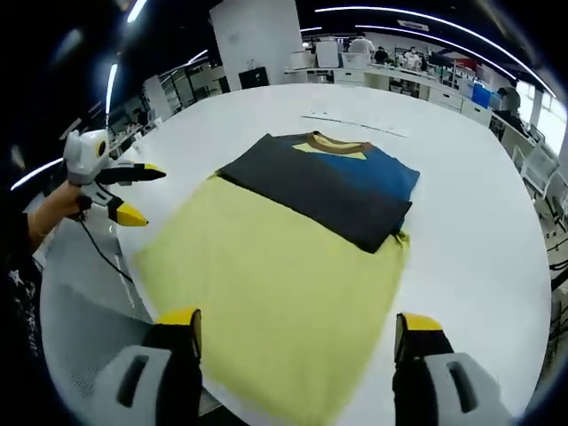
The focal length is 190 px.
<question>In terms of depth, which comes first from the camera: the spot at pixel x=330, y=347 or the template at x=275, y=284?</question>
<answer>The closer one is the spot at pixel x=330, y=347.</answer>
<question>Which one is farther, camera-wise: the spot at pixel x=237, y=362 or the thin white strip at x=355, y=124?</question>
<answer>It's the thin white strip at x=355, y=124.</answer>
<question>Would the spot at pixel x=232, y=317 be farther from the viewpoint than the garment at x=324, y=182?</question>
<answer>Nope</answer>
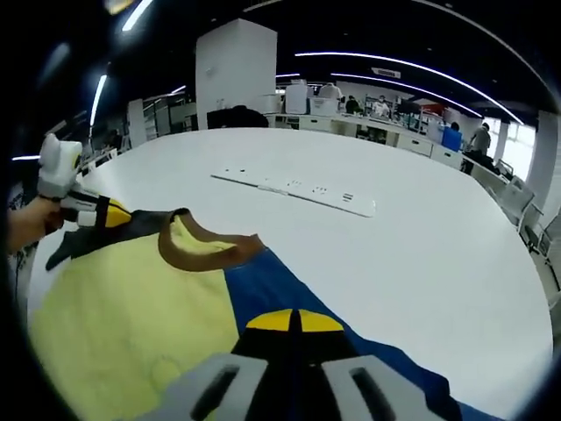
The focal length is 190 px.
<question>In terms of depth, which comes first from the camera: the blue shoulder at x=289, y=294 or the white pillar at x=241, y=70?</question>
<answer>The closer one is the blue shoulder.</answer>
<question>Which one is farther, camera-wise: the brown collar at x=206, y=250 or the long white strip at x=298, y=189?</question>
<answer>It's the long white strip.</answer>
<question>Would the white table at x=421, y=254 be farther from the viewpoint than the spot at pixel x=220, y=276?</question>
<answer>Yep</answer>
